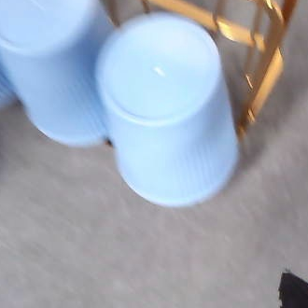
1. What would it take, sideways and vertically, for the arm to point at the rack at column 268, row 49? I need it in cm. No need to be exact.
6 centimetres to the right / 6 centimetres up
2. If we only count the gripper's forward direction, how far is the rack at column 268, row 49 from the fingertips? I need it in cm. No need to be exact.
approx. 10 centimetres
